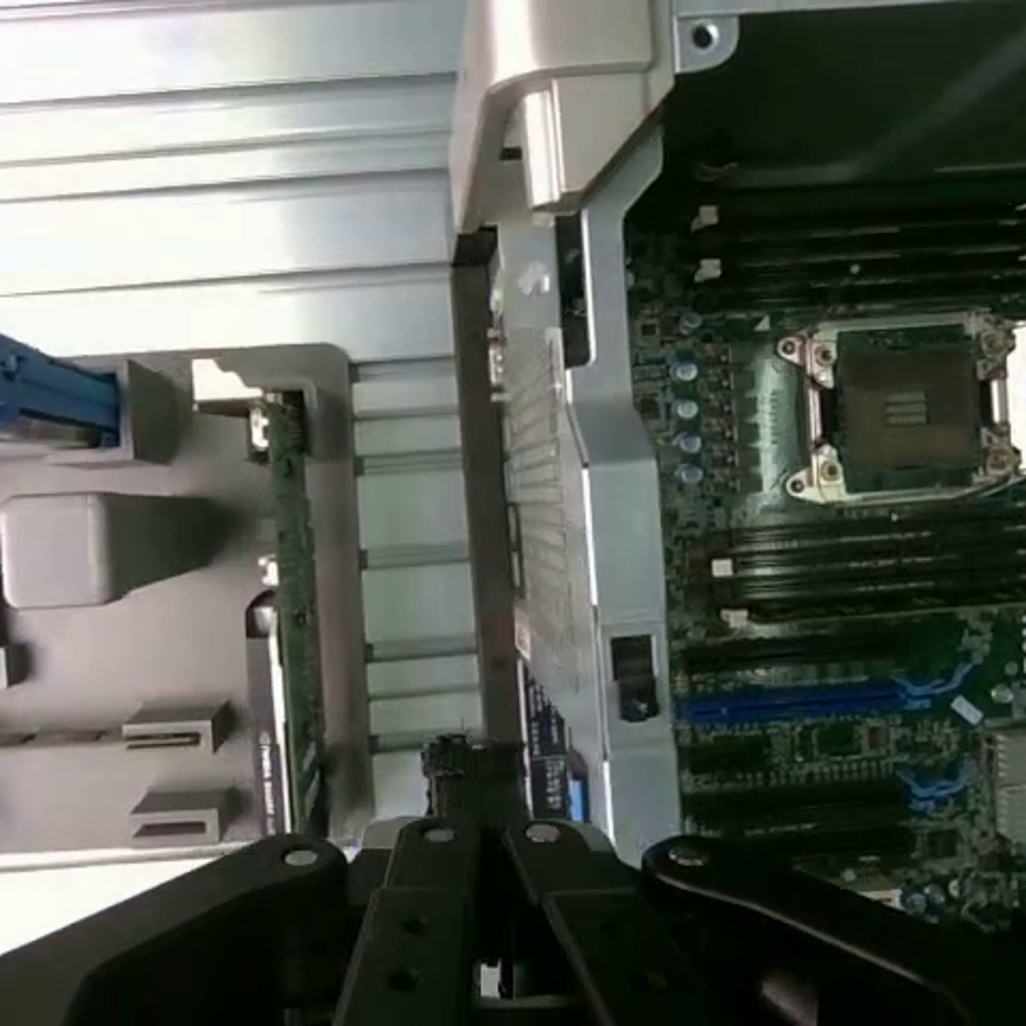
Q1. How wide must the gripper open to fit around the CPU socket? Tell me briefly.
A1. The CPU socket: about 8.1cm.

